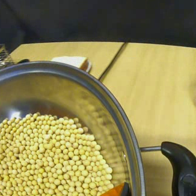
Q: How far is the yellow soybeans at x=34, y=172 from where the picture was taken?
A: 18.5 centimeters.
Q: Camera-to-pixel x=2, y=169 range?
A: 19.5 centimeters.
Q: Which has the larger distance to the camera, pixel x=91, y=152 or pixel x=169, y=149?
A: Pixel x=91, y=152.
